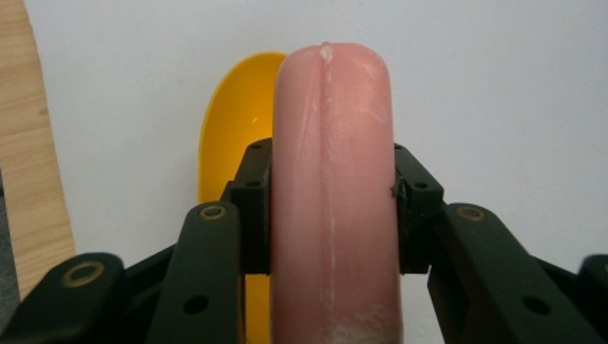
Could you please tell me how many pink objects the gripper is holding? Just one
What distance is the spot at pixel <194, 23> from the camera at? I need it in millimetres. No need to be exact. Tell me briefly. That's 192 millimeters.
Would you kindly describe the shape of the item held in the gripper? Long with a rounded end
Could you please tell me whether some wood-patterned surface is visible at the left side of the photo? Yes, it is
Find the distance between the spot at pixel <321, 218> and the camera. I need it in millimetres. No need to be exact. Tell me briefly. Depth: 63 millimeters.
I want to know how far the yellow dish at <237, 121> is from the camera. I need it in millimetres. No need to be exact. Tell me briefly. 137 millimeters from the camera.
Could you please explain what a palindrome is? A palindrome is a word or phrase that reads the same forwards and backwards, such as "level".
